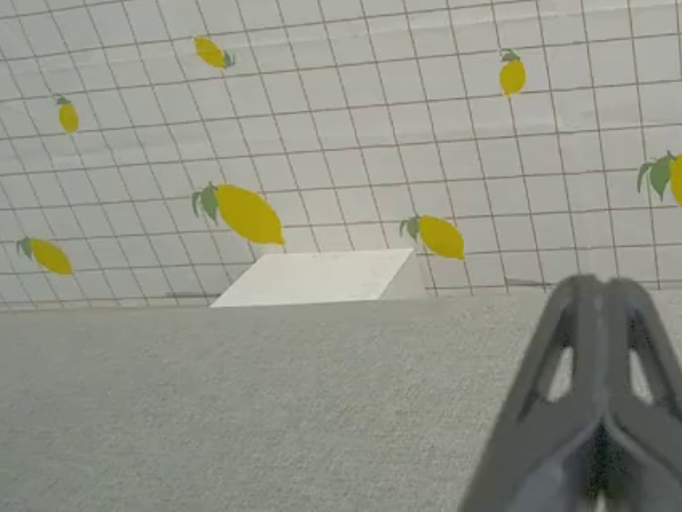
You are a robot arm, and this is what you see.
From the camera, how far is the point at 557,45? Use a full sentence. Along the camera's viewing axis, the point at 557,45 is 817 millimeters out.
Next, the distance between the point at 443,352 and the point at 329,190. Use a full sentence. The estimated distance from the point at 329,190 to the point at 443,352 is 644 millimeters.
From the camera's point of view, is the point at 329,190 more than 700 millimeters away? yes
